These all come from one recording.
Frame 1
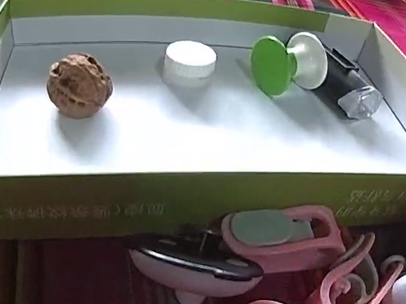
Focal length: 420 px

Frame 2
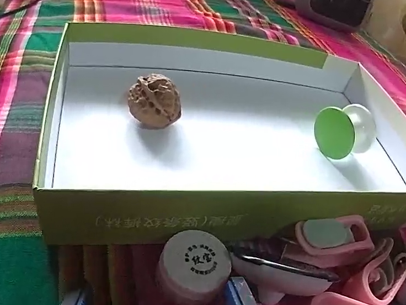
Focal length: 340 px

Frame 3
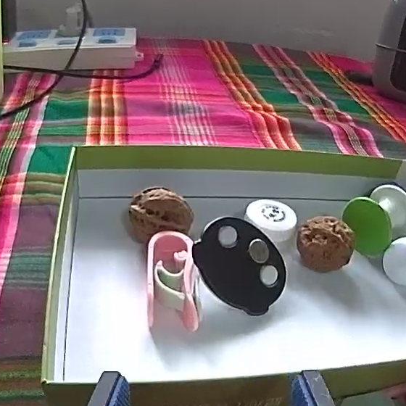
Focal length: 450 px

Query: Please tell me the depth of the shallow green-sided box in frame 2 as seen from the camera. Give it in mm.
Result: 130 millimetres or so.
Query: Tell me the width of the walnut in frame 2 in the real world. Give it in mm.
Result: Looks like 28 millimetres.
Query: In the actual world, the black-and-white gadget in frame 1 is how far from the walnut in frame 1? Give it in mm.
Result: Around 106 millimetres, point to point.
